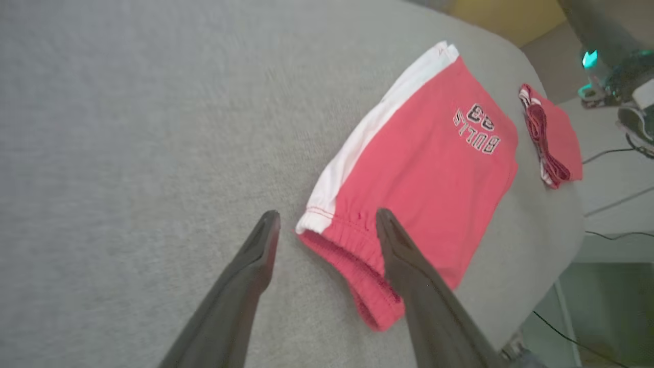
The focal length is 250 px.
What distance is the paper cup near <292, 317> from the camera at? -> not in the image
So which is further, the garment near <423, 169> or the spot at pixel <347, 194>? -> the garment near <423, 169>
